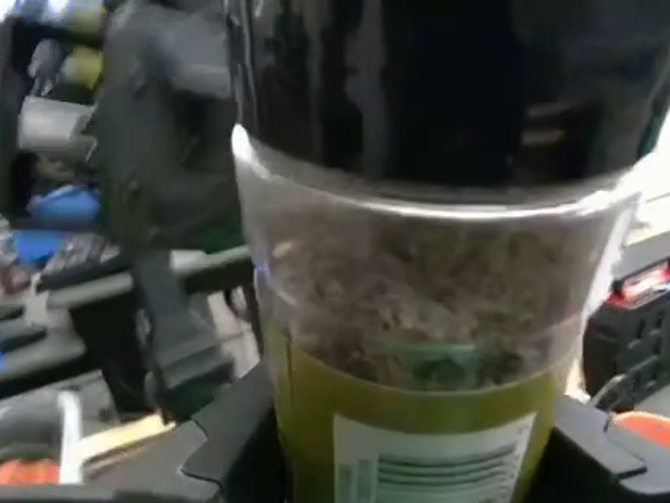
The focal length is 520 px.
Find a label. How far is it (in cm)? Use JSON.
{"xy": [425, 486], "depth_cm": 6.7}
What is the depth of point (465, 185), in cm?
4.8
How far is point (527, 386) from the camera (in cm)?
6.1
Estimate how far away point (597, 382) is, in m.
1.817
